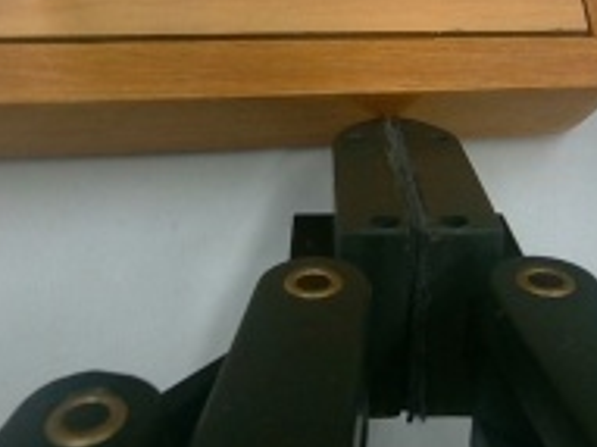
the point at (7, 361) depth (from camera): 0.102 metres
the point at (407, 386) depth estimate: 0.079 metres
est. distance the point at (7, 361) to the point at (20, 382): 0.004 metres
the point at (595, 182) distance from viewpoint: 0.117 metres
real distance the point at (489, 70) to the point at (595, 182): 0.034 metres
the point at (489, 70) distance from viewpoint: 0.100 metres
